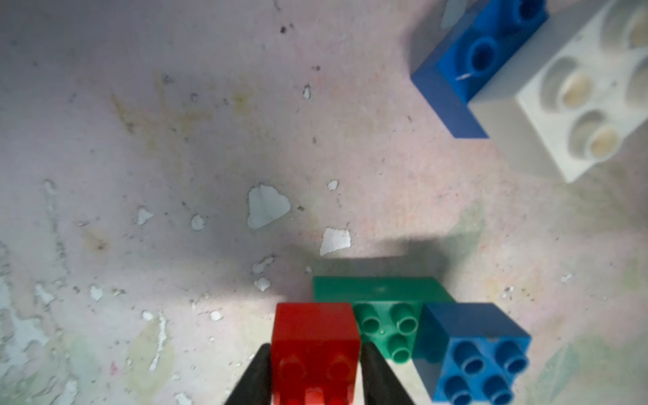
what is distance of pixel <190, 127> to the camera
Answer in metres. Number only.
0.088

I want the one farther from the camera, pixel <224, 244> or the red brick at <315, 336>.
pixel <224, 244>

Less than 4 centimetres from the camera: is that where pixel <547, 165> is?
no

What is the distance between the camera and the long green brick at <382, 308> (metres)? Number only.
0.097

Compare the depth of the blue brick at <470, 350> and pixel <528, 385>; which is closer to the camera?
blue brick at <470, 350>

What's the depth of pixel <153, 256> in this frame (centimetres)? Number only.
10.5

